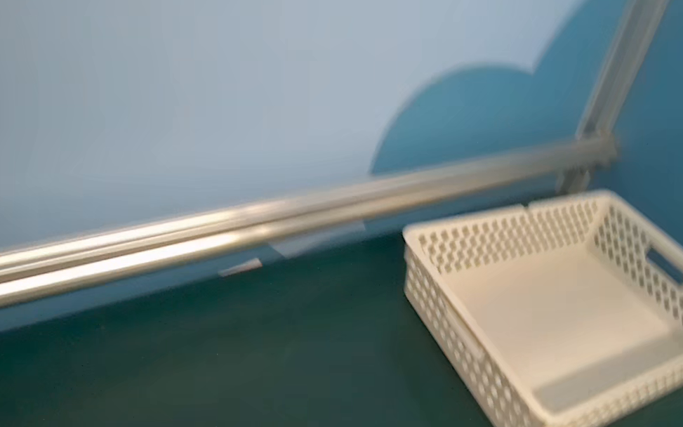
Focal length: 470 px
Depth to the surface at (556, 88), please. 649 mm.
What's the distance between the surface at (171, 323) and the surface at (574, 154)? 562 mm.
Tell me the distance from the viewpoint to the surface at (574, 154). 664 mm.
